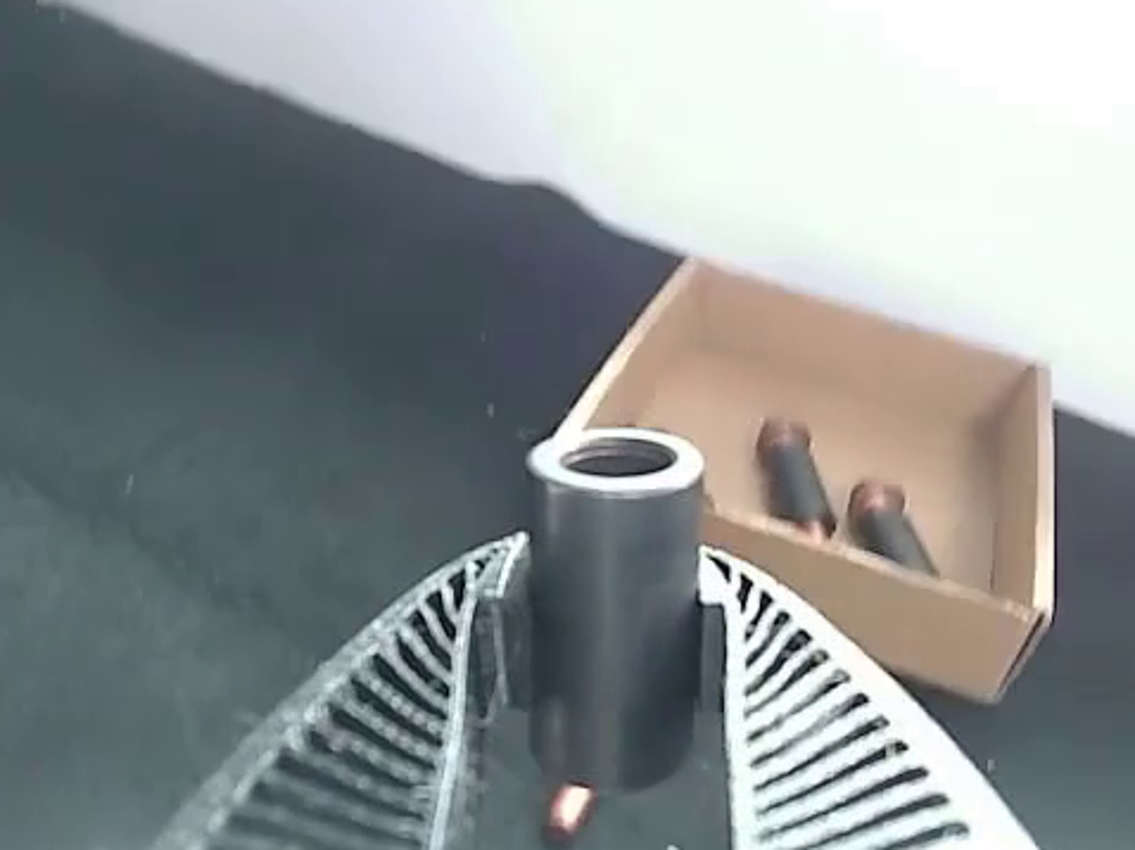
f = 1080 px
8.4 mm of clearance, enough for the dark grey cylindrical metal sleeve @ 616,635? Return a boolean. false
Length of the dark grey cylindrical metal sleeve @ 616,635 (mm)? Looks like 43 mm.
